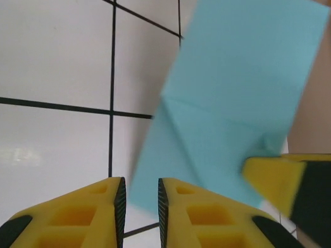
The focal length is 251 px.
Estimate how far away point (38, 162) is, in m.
0.163
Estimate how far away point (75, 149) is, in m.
0.183
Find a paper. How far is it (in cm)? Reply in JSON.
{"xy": [241, 90], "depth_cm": 18.2}
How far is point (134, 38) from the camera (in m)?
0.242
